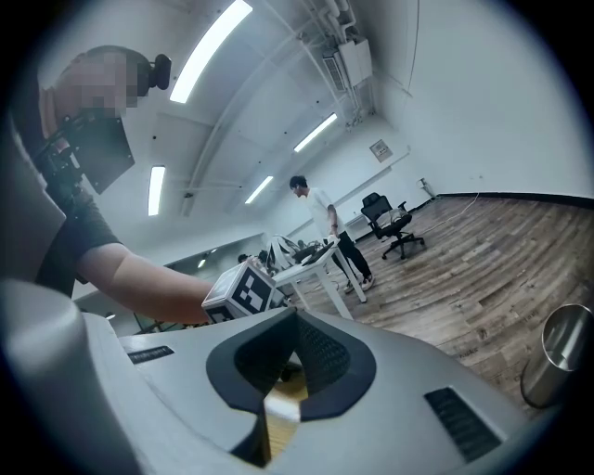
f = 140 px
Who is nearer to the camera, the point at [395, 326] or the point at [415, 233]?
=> The closer one is the point at [395, 326].
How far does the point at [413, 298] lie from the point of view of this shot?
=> Estimated at 0.97m.
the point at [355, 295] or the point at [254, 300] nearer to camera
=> The nearer one is the point at [254, 300].
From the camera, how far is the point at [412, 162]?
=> Roughly 3.01m.
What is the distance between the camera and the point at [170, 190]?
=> Its depth is about 2.76m.
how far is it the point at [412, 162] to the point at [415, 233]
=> Somewhere around 2.52m.
